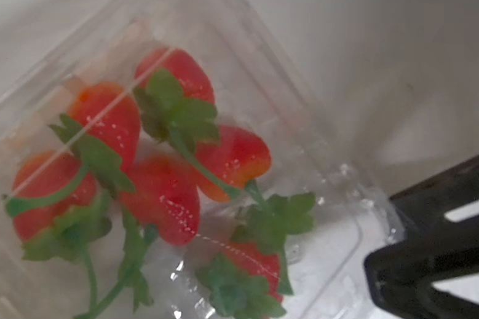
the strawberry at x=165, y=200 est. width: 2.5cm.
